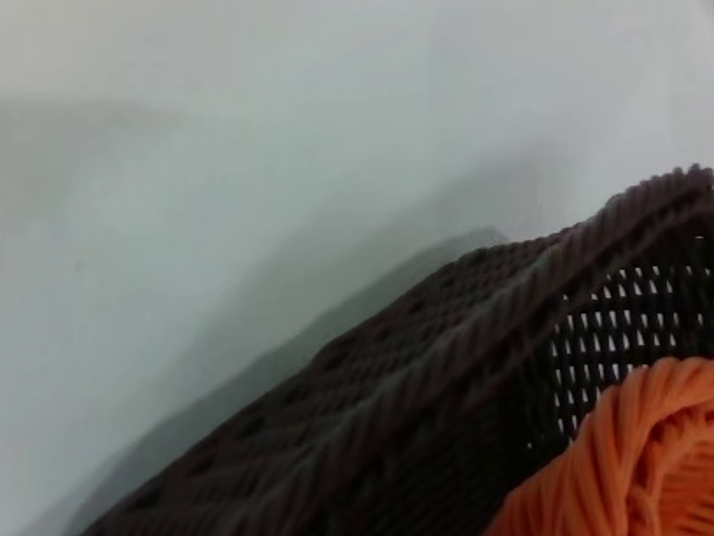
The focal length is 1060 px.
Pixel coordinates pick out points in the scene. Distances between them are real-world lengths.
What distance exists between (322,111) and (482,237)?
10.8cm

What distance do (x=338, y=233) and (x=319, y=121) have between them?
3.7 centimetres

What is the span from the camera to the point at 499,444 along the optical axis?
401 mm

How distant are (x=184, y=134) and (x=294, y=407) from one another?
82 millimetres

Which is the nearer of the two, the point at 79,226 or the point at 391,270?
the point at 79,226

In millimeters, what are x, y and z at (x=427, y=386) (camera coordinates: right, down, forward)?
(16, 26, 234)

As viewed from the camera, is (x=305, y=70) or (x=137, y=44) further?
(x=305, y=70)

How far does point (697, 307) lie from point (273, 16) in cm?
18.2

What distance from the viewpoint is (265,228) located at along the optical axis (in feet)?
1.064

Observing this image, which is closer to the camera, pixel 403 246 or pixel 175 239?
pixel 175 239

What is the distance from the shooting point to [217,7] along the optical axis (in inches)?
11.98

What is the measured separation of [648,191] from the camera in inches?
12.68

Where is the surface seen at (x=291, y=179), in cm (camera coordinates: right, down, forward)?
(-2.1, -2.8, 33.3)

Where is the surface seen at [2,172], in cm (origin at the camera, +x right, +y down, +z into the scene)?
(-8.4, -2.3, 25.1)

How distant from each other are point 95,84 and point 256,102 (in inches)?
2.35

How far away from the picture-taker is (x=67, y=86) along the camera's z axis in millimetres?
265

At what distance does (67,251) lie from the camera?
266 millimetres

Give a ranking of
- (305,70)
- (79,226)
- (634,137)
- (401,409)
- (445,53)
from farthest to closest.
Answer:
(634,137) → (445,53) → (305,70) → (79,226) → (401,409)

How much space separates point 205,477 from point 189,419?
49 mm

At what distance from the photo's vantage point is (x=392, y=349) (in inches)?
11.90

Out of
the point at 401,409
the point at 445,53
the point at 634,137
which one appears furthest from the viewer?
the point at 634,137

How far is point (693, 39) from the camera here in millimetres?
582

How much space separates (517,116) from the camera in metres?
0.440
